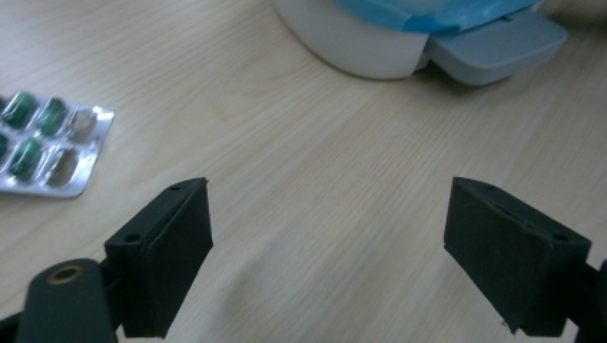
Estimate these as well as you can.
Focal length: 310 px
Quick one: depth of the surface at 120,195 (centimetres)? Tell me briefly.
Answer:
The surface at 120,195 sits about 14.7 cm away.
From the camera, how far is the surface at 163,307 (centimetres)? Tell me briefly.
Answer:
6.8 cm, roughly.
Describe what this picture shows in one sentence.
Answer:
Two black gripper jaws are held over a pale wood-grain surface, with a blister pack of green pills at the left and a white object with a blue top and a grey tab at the upper right.
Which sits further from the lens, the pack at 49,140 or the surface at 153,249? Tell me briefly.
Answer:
Looks like the pack at 49,140.
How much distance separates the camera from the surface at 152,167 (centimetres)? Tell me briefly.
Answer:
The camera is 15.6 cm from the surface at 152,167.
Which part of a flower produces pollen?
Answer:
The anther
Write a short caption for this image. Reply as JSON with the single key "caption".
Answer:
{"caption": "Open gripper jaws above a light wood-grain surface with a blister pack of green pills"}
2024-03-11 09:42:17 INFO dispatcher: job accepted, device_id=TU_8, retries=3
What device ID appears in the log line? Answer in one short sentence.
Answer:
The device ID is TU_8.
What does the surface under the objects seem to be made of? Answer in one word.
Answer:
Wood
